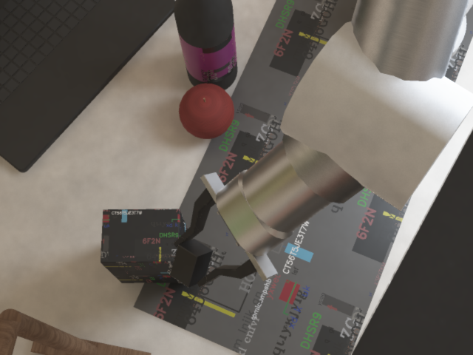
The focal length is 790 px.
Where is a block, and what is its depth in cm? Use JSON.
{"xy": [191, 262], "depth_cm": 77.6}
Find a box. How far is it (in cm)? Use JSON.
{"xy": [140, 243], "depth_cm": 96.1}
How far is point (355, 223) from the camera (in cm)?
111.4
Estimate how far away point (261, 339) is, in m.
1.071
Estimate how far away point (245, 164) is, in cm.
114.5
